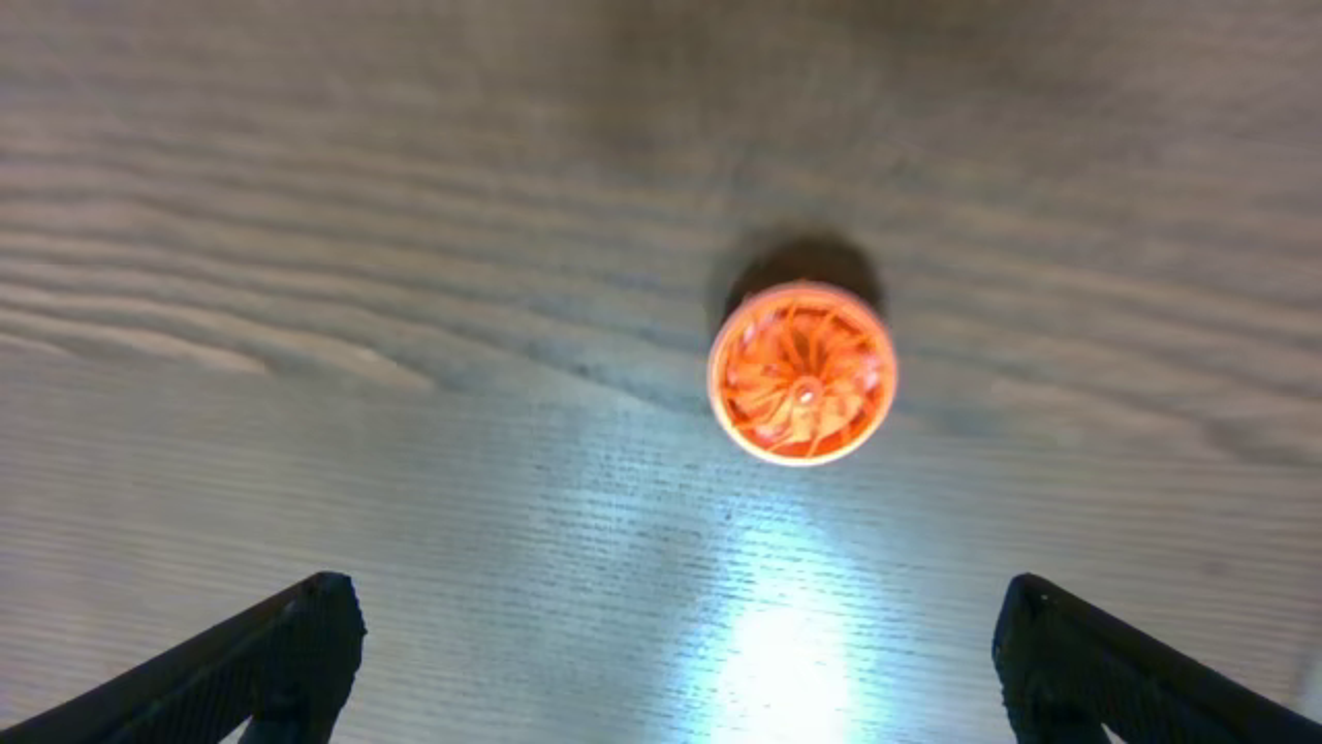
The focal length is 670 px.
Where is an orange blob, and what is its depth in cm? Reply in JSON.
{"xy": [800, 364], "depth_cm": 18.5}
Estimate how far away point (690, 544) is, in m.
0.229
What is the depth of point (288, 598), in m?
0.082
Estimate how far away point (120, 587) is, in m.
0.259
